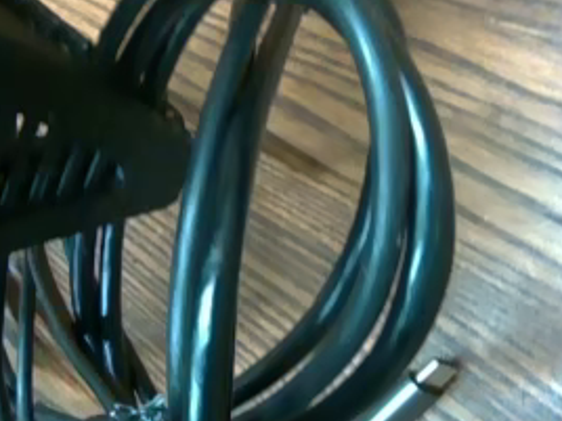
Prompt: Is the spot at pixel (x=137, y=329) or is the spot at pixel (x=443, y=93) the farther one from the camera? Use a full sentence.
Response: Comparing the spot at pixel (x=443, y=93) and the spot at pixel (x=137, y=329), the more distant object is the spot at pixel (x=137, y=329).

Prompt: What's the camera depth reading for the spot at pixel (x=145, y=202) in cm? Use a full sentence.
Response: In camera coordinates, the spot at pixel (x=145, y=202) has a depth of 12.8 centimeters.

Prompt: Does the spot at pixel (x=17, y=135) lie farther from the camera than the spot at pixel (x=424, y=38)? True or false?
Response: False.

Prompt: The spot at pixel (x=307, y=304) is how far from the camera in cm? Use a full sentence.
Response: The camera is separated from the spot at pixel (x=307, y=304) by 19.4 centimeters.

